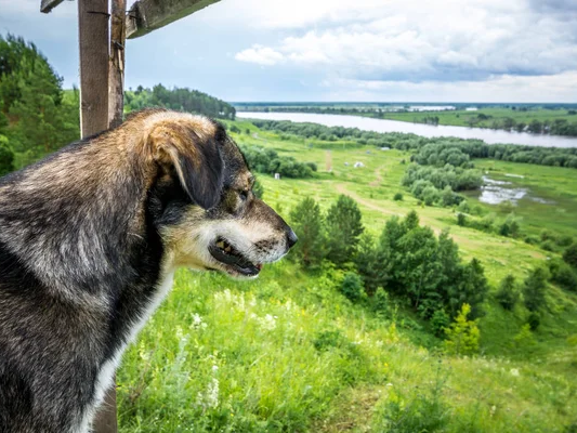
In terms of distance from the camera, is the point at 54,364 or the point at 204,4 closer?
the point at 54,364

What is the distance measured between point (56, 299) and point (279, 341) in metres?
4.63

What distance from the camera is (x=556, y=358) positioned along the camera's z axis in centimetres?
4701

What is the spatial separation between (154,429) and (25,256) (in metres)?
2.27

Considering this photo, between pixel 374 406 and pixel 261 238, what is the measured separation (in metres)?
3.68

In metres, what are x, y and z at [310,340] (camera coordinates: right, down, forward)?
(0.36, 2.06, 7.04)

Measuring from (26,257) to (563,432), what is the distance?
8.07 metres

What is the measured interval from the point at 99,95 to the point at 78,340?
1887 millimetres

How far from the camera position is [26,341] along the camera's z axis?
6.51ft

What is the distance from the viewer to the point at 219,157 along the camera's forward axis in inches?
97.2

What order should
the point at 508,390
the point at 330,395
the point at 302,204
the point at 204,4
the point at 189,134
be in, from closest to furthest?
the point at 189,134 → the point at 204,4 → the point at 330,395 → the point at 508,390 → the point at 302,204

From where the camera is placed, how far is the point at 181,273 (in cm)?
797

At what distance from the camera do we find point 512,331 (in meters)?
66.9

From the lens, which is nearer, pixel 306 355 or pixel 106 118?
pixel 106 118

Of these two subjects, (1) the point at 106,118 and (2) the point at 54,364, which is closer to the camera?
(2) the point at 54,364

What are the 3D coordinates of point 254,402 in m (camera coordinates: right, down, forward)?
(-0.35, 1.94, 4.41)

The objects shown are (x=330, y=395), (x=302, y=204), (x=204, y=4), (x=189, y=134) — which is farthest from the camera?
(x=302, y=204)

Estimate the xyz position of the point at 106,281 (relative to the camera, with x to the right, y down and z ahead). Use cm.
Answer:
(-99, 36, 228)

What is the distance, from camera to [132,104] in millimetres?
16344

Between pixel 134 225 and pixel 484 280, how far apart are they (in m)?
67.7

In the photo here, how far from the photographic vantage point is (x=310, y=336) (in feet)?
23.6

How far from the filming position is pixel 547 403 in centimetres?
1086

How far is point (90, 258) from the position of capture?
222cm
